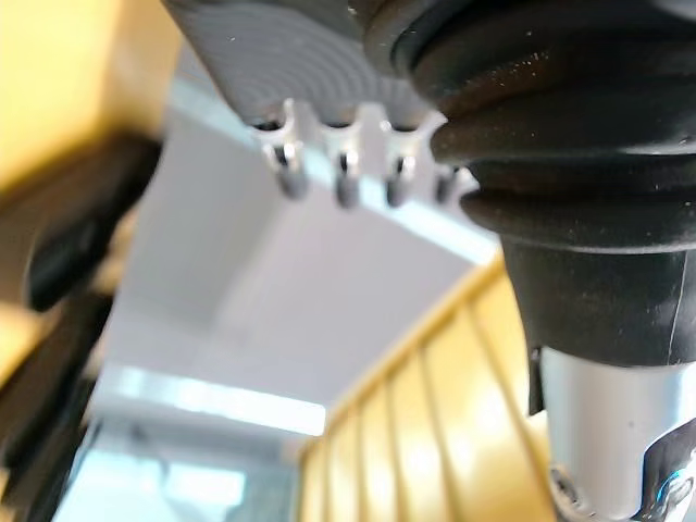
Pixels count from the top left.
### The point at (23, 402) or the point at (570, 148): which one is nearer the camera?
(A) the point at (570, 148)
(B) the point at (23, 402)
(A) the point at (570, 148)

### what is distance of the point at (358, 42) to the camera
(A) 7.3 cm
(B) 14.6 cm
(A) 7.3 cm

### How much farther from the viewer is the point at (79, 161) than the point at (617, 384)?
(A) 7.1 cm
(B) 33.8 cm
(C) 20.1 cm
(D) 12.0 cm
(C) 20.1 cm

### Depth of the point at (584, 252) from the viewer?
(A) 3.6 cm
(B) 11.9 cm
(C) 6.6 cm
(C) 6.6 cm

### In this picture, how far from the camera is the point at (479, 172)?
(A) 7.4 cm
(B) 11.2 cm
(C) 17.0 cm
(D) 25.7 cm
(A) 7.4 cm

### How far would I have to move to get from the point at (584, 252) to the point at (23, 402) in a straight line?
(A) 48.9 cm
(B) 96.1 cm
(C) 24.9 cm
(A) 48.9 cm

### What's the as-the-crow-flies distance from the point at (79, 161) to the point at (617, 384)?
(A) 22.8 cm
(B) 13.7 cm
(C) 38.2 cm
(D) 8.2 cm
(C) 38.2 cm

